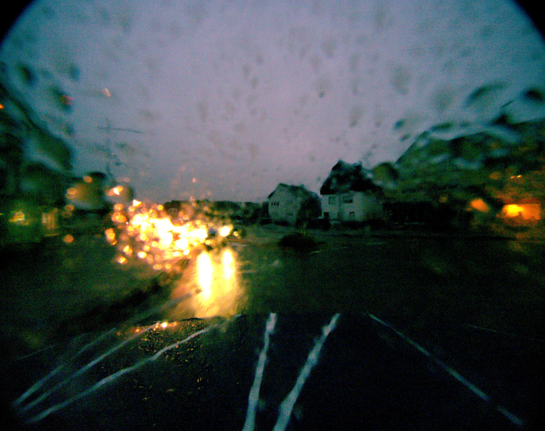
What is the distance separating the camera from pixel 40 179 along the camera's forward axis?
1753 centimetres

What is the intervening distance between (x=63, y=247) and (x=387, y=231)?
22.3 meters

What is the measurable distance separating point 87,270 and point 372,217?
127 feet

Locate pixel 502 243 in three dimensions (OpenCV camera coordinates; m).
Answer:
(11.16, 1.26, 9.34)

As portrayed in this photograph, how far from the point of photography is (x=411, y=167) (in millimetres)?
26598

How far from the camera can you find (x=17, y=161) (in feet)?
43.8

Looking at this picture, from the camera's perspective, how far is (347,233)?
1538 centimetres

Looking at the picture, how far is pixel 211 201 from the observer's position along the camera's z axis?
76.0m

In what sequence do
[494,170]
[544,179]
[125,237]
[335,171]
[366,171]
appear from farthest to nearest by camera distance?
[366,171] > [335,171] > [494,170] > [544,179] > [125,237]

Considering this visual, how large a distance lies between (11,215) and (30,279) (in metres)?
12.2

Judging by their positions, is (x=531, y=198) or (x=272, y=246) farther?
(x=531, y=198)

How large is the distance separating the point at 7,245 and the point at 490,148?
145 feet

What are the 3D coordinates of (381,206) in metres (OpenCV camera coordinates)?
(21.61, -2.30, 38.44)

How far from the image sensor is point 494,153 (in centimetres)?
2152

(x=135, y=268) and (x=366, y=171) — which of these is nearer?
(x=135, y=268)

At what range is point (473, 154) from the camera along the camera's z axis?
2140cm

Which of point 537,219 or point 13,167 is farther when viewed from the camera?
point 537,219

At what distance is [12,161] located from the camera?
41.1ft

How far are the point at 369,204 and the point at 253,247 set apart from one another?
102 ft

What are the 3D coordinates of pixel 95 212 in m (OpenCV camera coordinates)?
(-35.59, -1.10, 38.29)

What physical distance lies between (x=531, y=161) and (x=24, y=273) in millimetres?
35733

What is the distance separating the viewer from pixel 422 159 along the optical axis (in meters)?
25.6

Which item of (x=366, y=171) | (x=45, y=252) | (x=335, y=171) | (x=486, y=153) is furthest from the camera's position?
(x=366, y=171)
